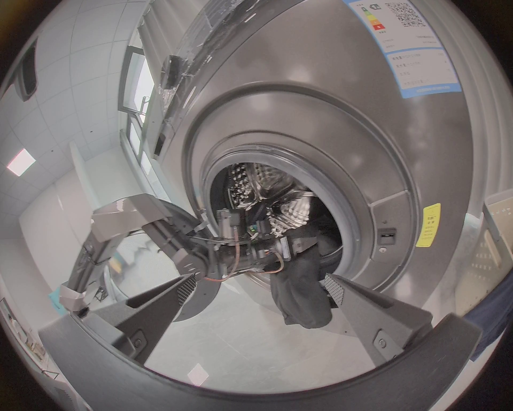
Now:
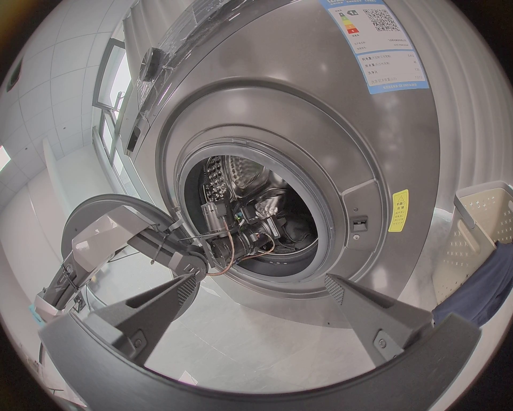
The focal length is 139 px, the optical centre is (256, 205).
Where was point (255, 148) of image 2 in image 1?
[280, 155]
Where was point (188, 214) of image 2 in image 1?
[213, 216]
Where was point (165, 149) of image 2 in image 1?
[190, 154]
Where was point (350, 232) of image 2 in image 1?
[377, 245]
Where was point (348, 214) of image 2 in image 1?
[376, 226]
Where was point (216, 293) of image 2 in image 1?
[237, 291]
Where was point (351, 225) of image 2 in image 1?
[378, 238]
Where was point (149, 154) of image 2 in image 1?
[175, 159]
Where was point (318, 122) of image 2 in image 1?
[346, 129]
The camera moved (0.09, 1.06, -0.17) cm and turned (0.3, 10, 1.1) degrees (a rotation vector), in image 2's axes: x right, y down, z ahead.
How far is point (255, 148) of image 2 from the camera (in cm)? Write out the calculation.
In image 1: (280, 155)
Lens distortion: small
With the camera's turn undone = (280, 155) rotated by (-0.3, -10, -1.1) degrees = (255, 156)
Parallax in y = 156 - 148 = 8 px, too small to triangulate
Depth by eye ~ 15.4 cm
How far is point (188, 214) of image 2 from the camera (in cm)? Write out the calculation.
In image 1: (213, 216)
Lens distortion: small
With the camera's turn undone = (213, 216) rotated by (-0.3, -10, -1.1) degrees = (185, 219)
Parallax in y = 219 - 214 = 5 px, too small to triangulate
Depth by eye ~ 30.8 cm
